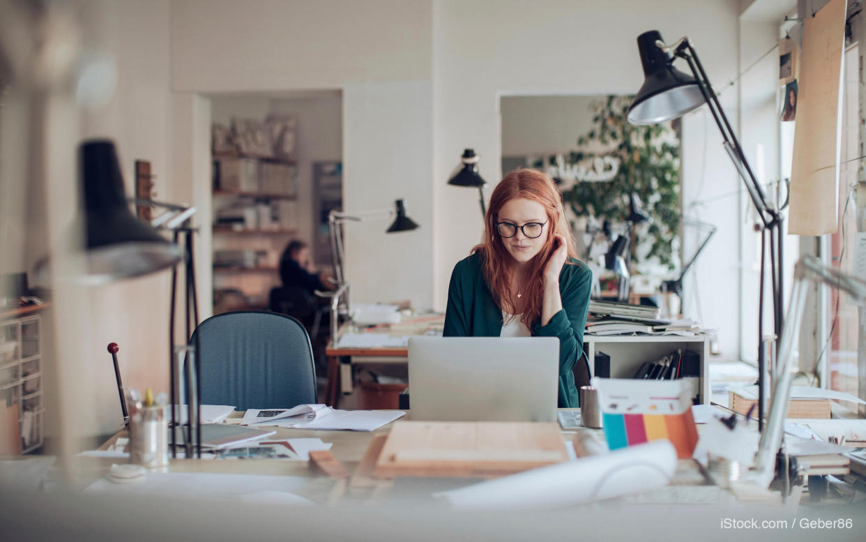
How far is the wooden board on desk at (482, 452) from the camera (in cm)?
127.3
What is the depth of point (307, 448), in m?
1.548
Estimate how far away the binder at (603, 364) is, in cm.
293.9
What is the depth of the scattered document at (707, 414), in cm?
178.1
